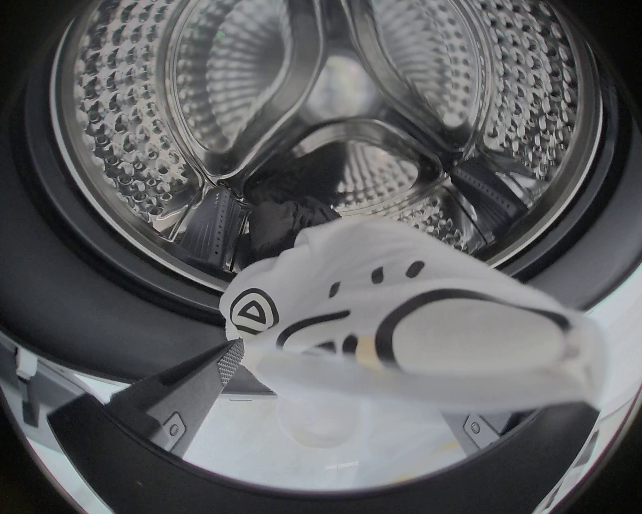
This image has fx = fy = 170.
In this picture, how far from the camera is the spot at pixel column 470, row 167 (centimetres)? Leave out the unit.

19.1

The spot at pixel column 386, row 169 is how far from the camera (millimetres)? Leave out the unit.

217

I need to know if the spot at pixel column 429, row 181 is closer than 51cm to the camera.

Yes.

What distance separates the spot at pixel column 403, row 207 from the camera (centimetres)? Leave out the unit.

26.3

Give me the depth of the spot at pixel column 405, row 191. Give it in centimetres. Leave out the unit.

24.4

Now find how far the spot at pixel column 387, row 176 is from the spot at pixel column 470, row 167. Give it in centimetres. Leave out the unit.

13.4

